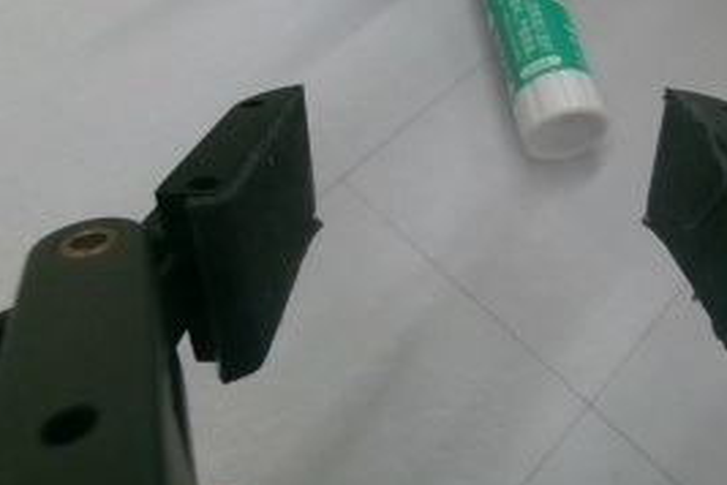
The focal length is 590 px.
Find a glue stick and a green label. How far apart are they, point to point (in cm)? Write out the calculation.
Glue stick: pixel (556, 107), depth ≈ 16.0 cm
Green label: pixel (529, 17), depth ≈ 17.6 cm
Difference in the image plane ≈ 2.9 cm
Depth difference = 17.6 − 16.0 = 1.6 cm
Total distance = √(difference in the image plane² + depth difference²) = √(2.9² + 1.6²) = 3.3 cm
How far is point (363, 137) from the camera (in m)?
0.185
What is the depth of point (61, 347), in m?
0.057
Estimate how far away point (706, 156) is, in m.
0.091
